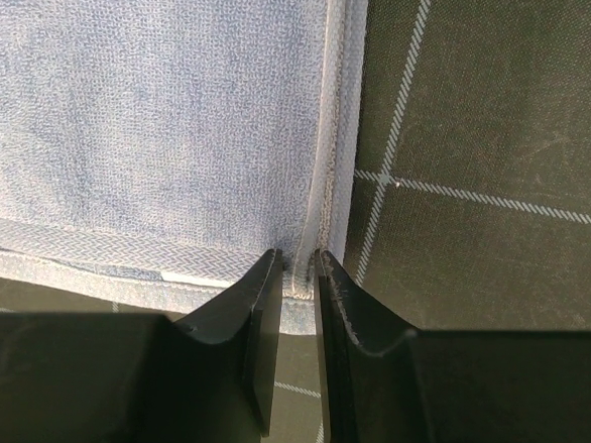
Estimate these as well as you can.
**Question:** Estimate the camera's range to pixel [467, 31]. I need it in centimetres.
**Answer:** Estimated at 11.4 centimeters.

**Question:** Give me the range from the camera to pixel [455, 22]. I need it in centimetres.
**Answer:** Approximately 11.4 centimeters.

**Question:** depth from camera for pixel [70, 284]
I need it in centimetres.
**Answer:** 18.5 centimeters, roughly.

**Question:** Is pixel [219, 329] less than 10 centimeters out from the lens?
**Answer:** Yes

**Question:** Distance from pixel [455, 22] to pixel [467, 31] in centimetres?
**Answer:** Somewhere around 0.5 centimeters.

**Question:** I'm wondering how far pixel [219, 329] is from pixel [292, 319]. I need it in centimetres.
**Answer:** roughly 9.6 centimeters

